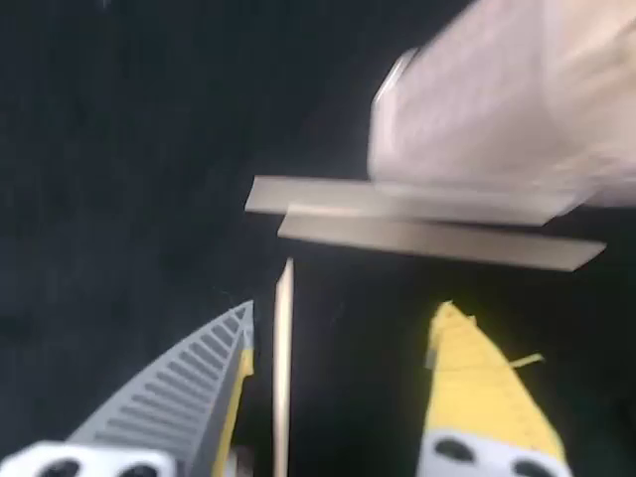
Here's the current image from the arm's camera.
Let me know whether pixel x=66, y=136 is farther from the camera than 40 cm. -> no
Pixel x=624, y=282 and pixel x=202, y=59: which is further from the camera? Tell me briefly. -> Pixel x=624, y=282, I'd say.
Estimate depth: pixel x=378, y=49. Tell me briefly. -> Looks like 24.3 cm.
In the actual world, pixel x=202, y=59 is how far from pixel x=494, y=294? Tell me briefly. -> Just about 20.6 cm.
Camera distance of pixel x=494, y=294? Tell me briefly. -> Looks like 26.1 cm.
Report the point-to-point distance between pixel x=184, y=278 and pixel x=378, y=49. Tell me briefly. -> About 16.0 cm.
